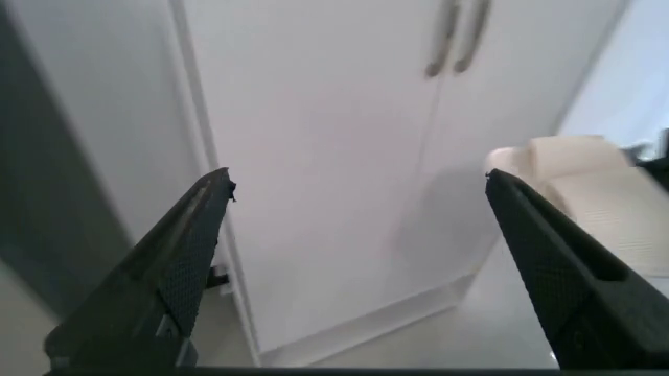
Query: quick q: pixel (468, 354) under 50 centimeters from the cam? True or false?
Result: False
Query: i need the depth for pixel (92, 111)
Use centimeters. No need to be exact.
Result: 44
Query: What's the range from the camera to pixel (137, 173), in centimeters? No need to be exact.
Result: 51
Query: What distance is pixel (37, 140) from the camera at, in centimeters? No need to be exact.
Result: 43
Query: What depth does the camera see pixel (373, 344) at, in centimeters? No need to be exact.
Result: 72
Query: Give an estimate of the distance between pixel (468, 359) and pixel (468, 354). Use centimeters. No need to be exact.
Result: 1
